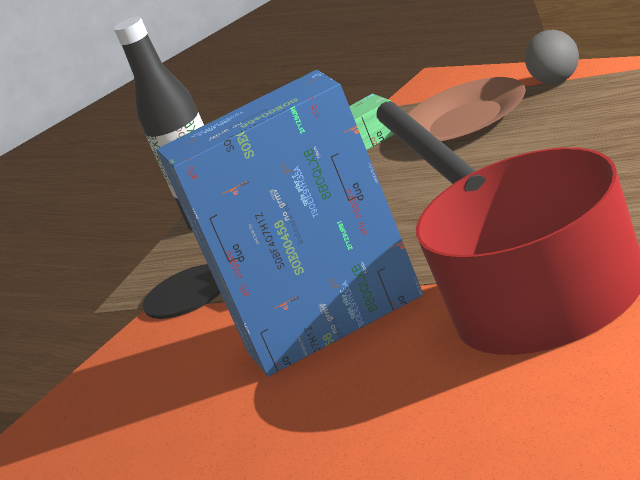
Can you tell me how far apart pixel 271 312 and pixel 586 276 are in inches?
11.20

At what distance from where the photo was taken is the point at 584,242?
135.4 centimetres

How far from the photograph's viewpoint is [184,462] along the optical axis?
144.1 cm

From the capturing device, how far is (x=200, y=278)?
1.737m

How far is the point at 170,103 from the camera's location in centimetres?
179.4

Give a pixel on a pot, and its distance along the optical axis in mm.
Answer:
(519,210), 1511 mm

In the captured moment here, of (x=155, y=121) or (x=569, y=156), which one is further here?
(x=155, y=121)

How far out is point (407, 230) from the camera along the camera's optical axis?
1.669 meters

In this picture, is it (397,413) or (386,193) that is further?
(386,193)

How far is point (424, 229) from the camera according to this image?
145.2 cm

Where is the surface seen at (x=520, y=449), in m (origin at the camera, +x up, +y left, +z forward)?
(-0.153, -0.147, 1.279)

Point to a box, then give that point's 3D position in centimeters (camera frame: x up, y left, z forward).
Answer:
(292, 220), at (1.6, 2.3, 147.8)

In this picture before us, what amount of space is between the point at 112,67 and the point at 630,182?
3.612m

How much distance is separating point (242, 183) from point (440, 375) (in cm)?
22.8

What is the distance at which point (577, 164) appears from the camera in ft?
4.817

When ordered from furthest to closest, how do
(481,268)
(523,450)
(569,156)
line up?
(569,156) → (481,268) → (523,450)

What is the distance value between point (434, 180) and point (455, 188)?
26.0cm

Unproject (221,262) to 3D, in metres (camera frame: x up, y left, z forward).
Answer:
(-0.019, 0.083, 1.468)

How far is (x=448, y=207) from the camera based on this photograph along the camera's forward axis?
1.485 metres
